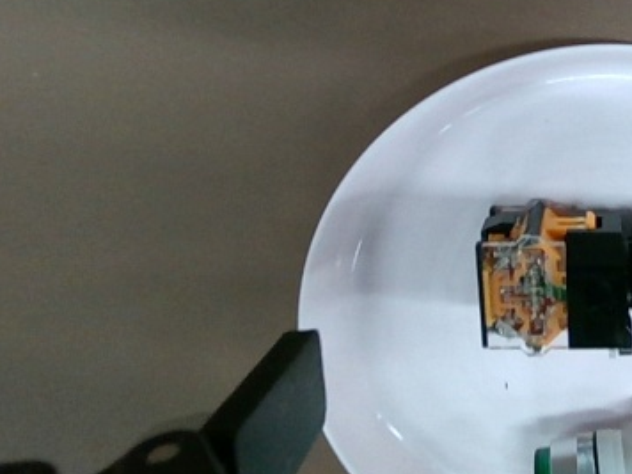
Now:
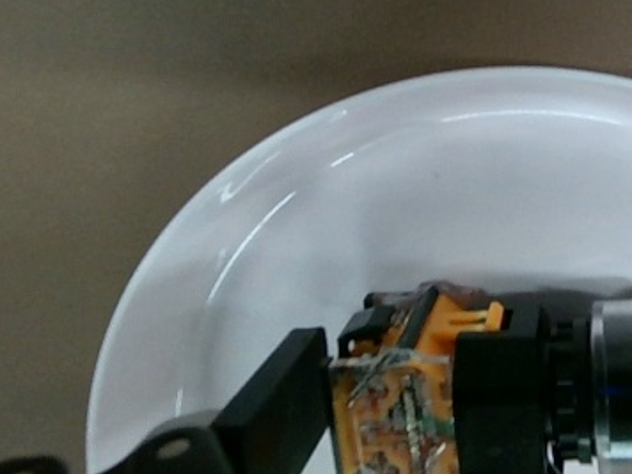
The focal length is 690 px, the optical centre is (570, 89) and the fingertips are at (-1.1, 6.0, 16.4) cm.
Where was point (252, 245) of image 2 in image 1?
[411, 172]
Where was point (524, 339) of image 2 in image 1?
[614, 234]
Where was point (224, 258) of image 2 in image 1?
[391, 181]
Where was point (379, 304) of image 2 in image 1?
[500, 213]
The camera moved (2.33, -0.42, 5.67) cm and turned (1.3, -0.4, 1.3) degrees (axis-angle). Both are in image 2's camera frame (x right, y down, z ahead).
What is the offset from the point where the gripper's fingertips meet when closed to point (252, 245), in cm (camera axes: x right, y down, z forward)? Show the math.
Same point in image 1: (411, 172)
Lens distortion: small
Without the rotation = (411, 172) rotated by (-1.3, 0.4, -1.3) degrees = (418, 191)
Parallax in x = 418 − 252 = 166 px
Pixels from centre = 418 − 570 = -152 px
Depth = (focal length × move right − pixels from centre × move ahead) / parallax = (690 × 2.33 − (-152) × 5.67) / 166 = (1607.7 − (-861.84)) / 166 = 2469.54 / 166 = 14.9 cm
Right of the camera = (x − centre x) × depth / focal length = (252 − 570) × 14.9 / 690 = -6.9 cm
Down from the camera = (y − centre y) × depth / focal length = (245 − 89) × 14.9 / 690 = 3.4 cm
Offset = (right, down, depth) − fingertips = (-6.9, 3.4, 14.9) − (-1.1, 6.0, 16.4) = (-5.8, -2.6, -1.5) cm
Would closing now pinch that exact spot? no
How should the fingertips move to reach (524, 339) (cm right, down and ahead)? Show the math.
Same point in image 1: (614, 234)
Lens distortion: small
Without the rotation = (614, 234) rotated by (-1.3, 0.4, -1.3) degrees = (623, 249)
Parallax in x = 623 − 524 = 99 px
Pixels from centre = 623 − 570 = 53 px
Depth = (focal length × move right − pixels from centre × move ahead) / parallax = (690 × 2.33 − 53 × 5.67) / 99 = (1607.7 − 300.51) / 99 = 1307.19 / 99 = 13.2 cm
Right of the camera = (x − centre x) × depth / focal length = (524 − 570) × 13.2 / 690 = -0.9 cm
Down from the camera = (y − centre y) × depth / focal length = (339 − 89) × 13.2 / 690 = 4.8 cm
Offset = (right, down, depth) − fingertips = (-0.9, 4.8, 13.2) − (-1.1, 6.0, 16.4) = (0.2, -1.2, -3.2) cm
Would closing now pinch that exact spot? maybe
